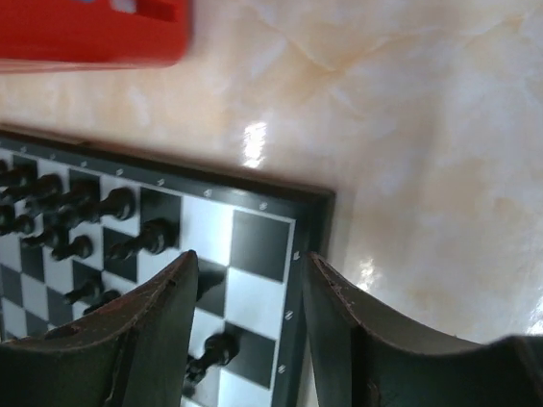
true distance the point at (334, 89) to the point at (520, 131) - 2.9 inches
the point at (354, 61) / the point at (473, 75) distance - 1.9 inches
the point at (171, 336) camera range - 3.9 inches
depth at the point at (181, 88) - 8.2 inches
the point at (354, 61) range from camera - 6.5 inches
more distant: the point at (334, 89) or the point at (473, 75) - the point at (334, 89)
